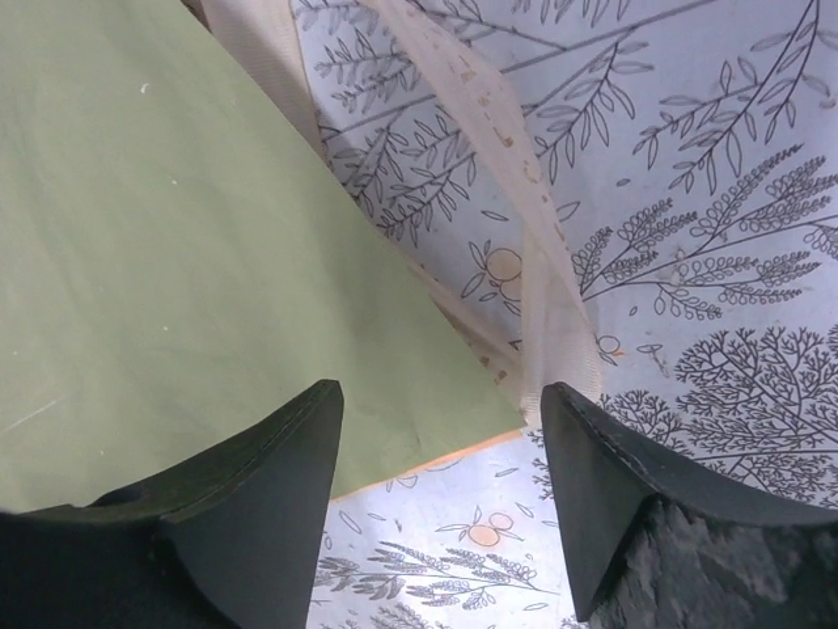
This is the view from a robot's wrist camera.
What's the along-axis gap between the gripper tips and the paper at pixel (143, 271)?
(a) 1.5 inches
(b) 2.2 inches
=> b
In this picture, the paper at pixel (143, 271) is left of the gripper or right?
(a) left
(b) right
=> a
